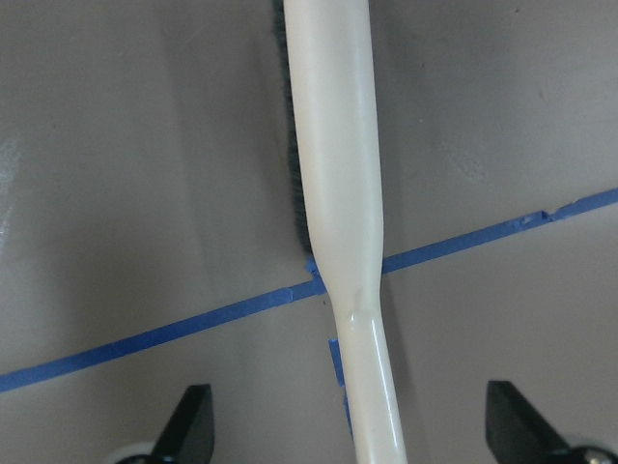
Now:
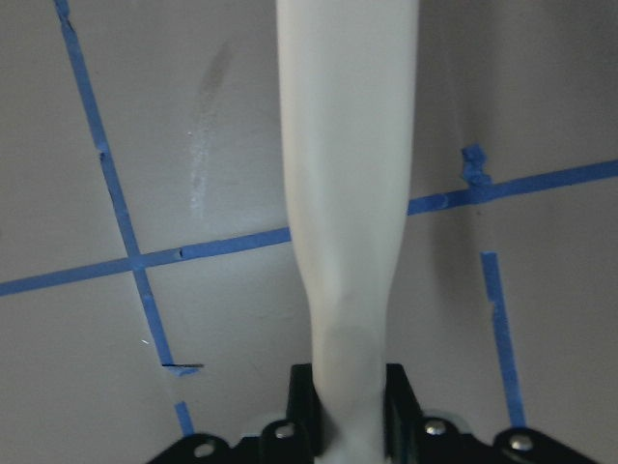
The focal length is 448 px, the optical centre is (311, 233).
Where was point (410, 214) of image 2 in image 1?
[257, 311]
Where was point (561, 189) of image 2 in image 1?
[396, 273]
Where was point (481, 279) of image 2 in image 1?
[331, 366]
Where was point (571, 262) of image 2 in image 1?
[410, 338]
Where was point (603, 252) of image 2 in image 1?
[435, 325]
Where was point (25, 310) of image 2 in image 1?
out of view
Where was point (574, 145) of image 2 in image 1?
[403, 231]
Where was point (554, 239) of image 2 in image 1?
[394, 318]
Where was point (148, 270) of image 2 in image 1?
out of view
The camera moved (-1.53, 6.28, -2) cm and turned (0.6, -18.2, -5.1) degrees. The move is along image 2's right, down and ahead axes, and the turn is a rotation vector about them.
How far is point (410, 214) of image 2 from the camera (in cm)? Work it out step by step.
In image 1: (257, 311)
Lens distortion: small
Without the rotation = (257, 311) rotated by (-0.6, 18.2, 5.1) degrees = (393, 318)
Shift in y = 318 - 214 = 104 px
Pixels from centre = 318 - 233 = 85 px
Depth = (focal length · move down - pixels from centre · move ahead) / shift = (448 · 6.28 - 85 · (-2)) / 104 = (2813.44 - (-170)) / 104 = 2983.44 / 104 = 28.7 cm
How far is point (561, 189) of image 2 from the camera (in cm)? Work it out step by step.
In image 1: (396, 273)
Lens distortion: small
Without the rotation = (396, 273) rotated by (-0.6, 18.2, 5.1) degrees = (554, 298)
Shift in y = 298 - 189 = 109 px
Pixels from centre = 298 - 233 = 65 px
Depth = (focal length · move down - pixels from centre · move ahead) / shift = (448 · 6.28 - 65 · (-2)) / 109 = (2813.44 - (-130)) / 109 = 2943.44 / 109 = 27.0 cm
